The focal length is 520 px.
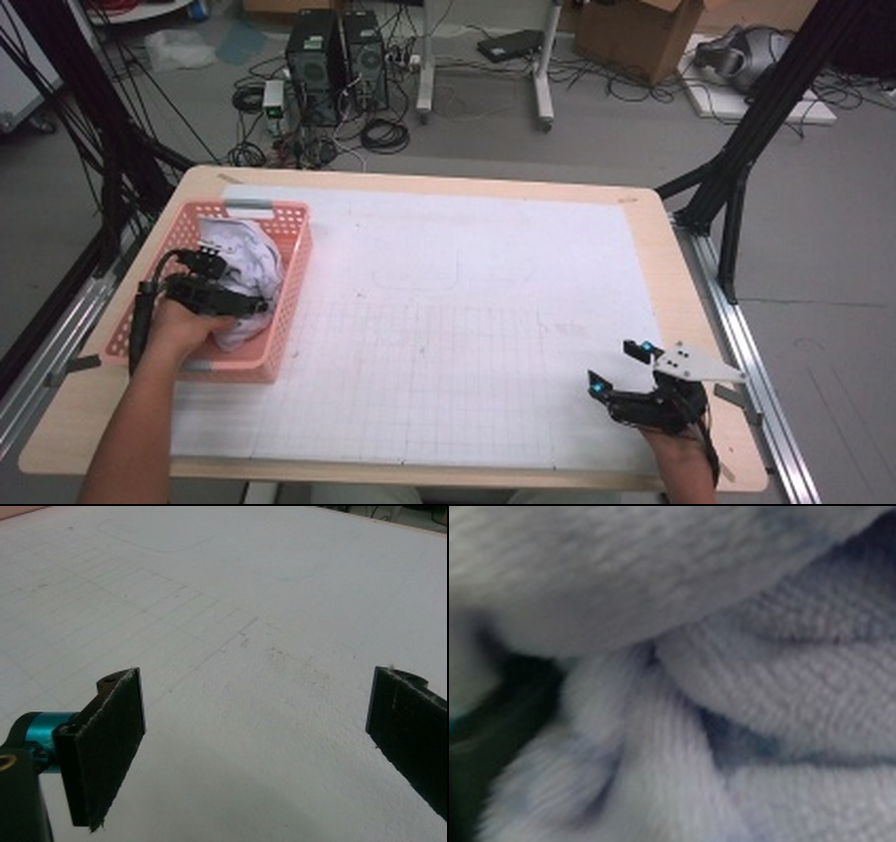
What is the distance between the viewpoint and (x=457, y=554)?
0.064 metres

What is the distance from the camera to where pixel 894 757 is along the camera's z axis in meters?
0.061

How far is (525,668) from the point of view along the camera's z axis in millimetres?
83

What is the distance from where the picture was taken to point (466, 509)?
6.1 centimetres

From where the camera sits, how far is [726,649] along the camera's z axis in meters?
0.068

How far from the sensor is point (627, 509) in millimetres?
57

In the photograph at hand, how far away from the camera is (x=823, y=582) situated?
0.062 meters
